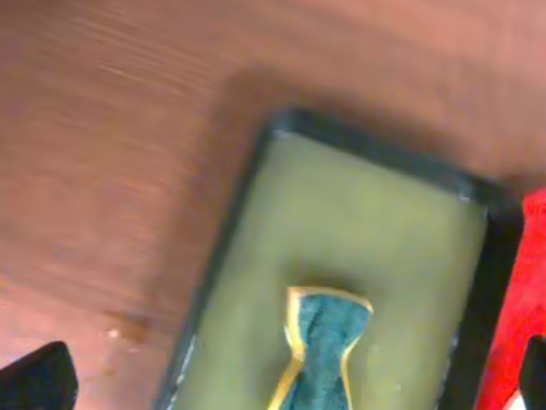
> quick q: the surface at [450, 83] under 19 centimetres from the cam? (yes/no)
no
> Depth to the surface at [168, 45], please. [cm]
34.1 centimetres
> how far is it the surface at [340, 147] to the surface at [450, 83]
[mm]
106 millimetres
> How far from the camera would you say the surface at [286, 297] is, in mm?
315 millimetres
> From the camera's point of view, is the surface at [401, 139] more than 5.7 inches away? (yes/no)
yes
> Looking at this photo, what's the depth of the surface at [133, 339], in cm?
31.1 centimetres
